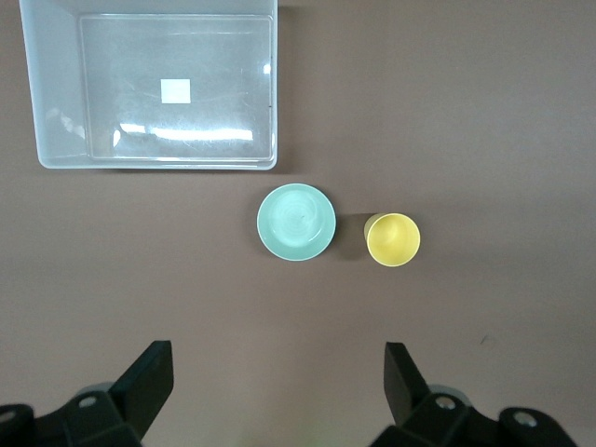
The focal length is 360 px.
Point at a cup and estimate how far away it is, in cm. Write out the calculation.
Location: (393, 238)
Edge pixels: (392, 213), (392, 266)
Size in the image = 266 − 213 = 53 px
Physical size ≈ 8.3 cm
Distance from the camera = focal length × physical size / size in the image = 360 × 8.3 / 53 = 56.4 cm
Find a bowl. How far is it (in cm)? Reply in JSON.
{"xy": [297, 221], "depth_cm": 59.4}
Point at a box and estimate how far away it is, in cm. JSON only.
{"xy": [55, 141], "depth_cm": 50.2}
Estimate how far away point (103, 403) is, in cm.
10.4
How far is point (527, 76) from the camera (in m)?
0.552
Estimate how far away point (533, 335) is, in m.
0.626
